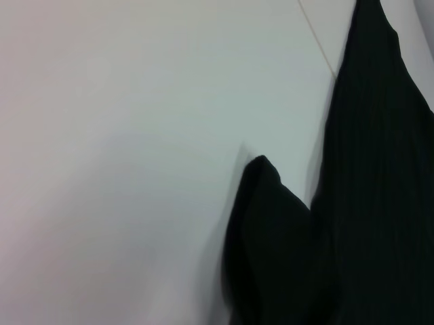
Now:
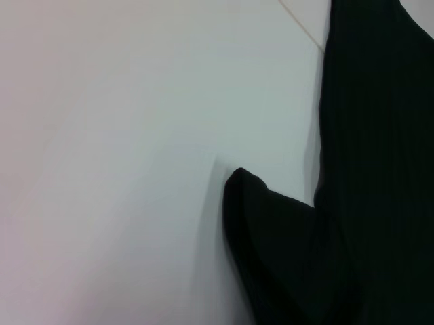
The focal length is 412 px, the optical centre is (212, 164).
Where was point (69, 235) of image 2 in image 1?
[122, 174]
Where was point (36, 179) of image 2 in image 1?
[104, 116]
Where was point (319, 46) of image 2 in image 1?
[333, 72]
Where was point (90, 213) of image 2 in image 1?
[140, 160]
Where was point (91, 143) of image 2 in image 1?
[150, 99]
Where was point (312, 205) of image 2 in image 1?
[309, 208]
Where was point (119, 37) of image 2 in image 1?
[183, 13]
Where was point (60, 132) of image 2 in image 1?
[127, 81]
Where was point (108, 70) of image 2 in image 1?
[171, 39]
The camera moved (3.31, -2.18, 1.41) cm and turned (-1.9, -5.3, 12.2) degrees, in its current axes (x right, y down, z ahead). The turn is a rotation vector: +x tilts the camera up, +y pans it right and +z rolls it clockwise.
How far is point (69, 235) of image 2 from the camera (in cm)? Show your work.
In image 1: (122, 174)
Lens distortion: small
Corrected for the turn = (122, 174) rotated by (1.9, 5.3, -12.2) degrees = (164, 175)
Shift in x = 164 - 69 = 95 px
Pixels from centre = 164 - 212 = -48 px
Depth = (focal length * move right - pixels from centre * move ahead) / shift = (412 * 3.31 - (-48) * 1.41) / 95 = (1363.72 - (-67.68)) / 95 = 1431.4 / 95 = 15.1 cm
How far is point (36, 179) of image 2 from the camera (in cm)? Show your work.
In image 1: (104, 116)
Lens distortion: small
Corrected for the turn = (104, 116) rotated by (1.9, 5.3, -12.2) degrees = (134, 123)
Shift in x = 134 - 36 = 98 px
Pixels from centre = 134 - 212 = -78 px
Depth = (focal length * move right - pixels from centre * move ahead) / shift = (412 * 3.31 - (-78) * 1.41) / 98 = (1363.72 - (-109.98)) / 98 = 1473.7 / 98 = 15.0 cm
